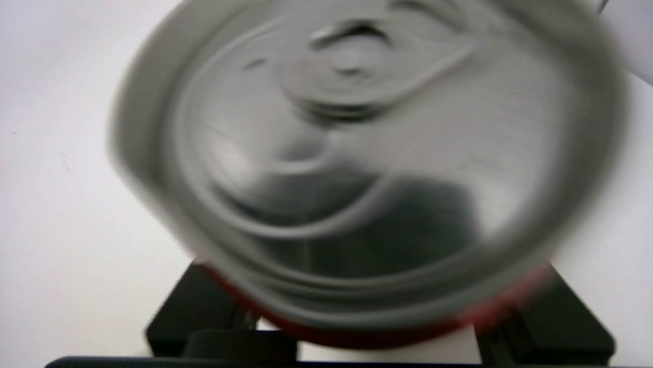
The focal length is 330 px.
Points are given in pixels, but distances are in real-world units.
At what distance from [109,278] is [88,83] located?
0.573 feet

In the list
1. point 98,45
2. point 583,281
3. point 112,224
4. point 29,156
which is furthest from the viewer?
point 98,45

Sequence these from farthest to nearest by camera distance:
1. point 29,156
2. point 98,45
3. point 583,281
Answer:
point 98,45, point 29,156, point 583,281

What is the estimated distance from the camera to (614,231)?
188 millimetres

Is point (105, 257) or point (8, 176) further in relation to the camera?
point (8, 176)

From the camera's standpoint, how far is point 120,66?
10.88 inches

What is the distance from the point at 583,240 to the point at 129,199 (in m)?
0.27

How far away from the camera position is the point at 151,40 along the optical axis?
0.29 metres

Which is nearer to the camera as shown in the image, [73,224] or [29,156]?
[73,224]

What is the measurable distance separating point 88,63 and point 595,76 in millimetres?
403

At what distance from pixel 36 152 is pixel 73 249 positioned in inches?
3.61

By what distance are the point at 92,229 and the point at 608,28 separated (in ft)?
1.24

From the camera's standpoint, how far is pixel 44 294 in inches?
7.14

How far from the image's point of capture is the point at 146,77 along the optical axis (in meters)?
0.27

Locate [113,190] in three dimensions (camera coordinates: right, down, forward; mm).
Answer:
(-140, 1, 214)

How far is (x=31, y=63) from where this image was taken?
0.927 feet

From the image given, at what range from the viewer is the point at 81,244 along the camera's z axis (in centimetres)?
19.6

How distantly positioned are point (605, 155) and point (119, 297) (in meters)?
0.30

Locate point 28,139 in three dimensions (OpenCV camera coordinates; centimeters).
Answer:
(-21.8, -3.5, 23.9)

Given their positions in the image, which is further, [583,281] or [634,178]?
[634,178]

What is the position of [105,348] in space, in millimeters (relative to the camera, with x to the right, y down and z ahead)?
(-112, 80, 165)

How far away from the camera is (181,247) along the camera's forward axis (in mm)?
192

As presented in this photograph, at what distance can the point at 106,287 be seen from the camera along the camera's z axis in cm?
18.2
